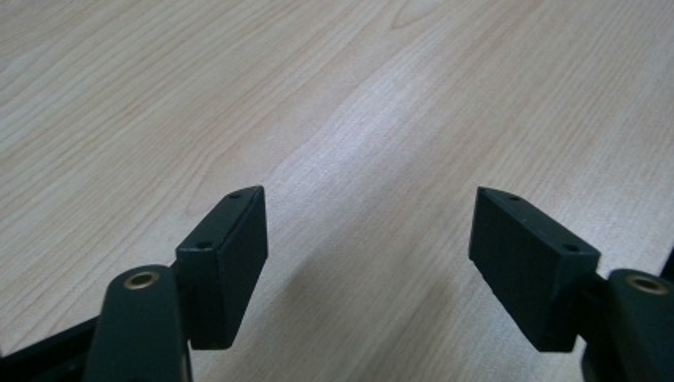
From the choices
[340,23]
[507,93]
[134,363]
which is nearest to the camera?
[134,363]

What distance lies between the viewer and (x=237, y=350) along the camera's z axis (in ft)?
0.358

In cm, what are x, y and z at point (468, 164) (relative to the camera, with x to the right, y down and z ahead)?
(5.1, -1.0, 13.5)

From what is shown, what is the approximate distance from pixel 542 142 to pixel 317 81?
3.86 inches

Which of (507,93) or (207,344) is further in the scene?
(507,93)

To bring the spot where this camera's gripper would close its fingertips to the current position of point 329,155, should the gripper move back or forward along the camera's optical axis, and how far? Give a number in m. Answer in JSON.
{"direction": "forward", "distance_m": 0.025}

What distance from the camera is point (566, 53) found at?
15.8 cm

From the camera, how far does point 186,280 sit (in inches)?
2.62

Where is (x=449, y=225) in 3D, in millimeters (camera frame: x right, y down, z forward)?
(41, 12, 125)

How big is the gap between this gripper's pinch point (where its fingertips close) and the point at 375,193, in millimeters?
20

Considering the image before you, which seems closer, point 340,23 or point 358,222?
point 358,222

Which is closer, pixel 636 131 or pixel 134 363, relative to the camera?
pixel 134 363

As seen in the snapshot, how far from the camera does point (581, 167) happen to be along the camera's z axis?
0.133 meters

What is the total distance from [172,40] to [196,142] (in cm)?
6.4

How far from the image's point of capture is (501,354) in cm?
10.7

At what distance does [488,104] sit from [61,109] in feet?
0.617

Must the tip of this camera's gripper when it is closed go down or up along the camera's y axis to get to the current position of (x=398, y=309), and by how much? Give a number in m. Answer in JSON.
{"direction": "down", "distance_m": 0.031}

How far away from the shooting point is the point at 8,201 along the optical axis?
0.438 ft

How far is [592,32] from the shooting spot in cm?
16.3

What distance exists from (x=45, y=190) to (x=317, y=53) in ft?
0.417

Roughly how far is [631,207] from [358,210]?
10.1 centimetres

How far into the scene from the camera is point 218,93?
0.154 metres

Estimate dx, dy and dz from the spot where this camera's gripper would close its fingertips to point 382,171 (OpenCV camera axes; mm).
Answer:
(8, -15, 22)

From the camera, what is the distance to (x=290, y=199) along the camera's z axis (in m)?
0.131

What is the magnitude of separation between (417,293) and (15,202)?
0.512 feet

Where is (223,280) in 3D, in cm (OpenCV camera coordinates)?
(-2.2, 1.7, 6.7)

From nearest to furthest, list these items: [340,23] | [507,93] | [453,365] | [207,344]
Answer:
[207,344] → [453,365] → [507,93] → [340,23]
